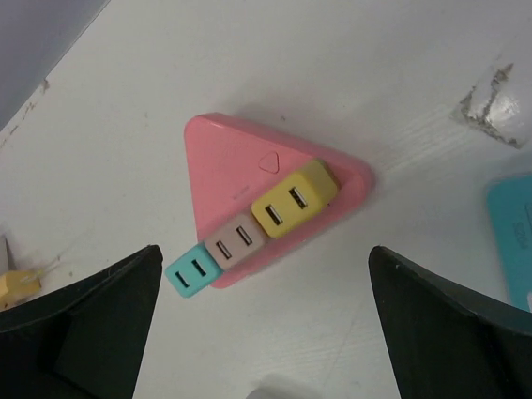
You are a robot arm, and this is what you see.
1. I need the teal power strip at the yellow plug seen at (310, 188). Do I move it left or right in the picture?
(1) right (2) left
2
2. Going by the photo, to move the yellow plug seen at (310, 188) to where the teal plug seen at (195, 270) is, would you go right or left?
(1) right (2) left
2
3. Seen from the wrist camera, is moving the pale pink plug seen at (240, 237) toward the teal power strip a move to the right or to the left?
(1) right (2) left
1
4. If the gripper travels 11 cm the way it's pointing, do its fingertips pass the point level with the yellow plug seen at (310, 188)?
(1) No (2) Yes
2
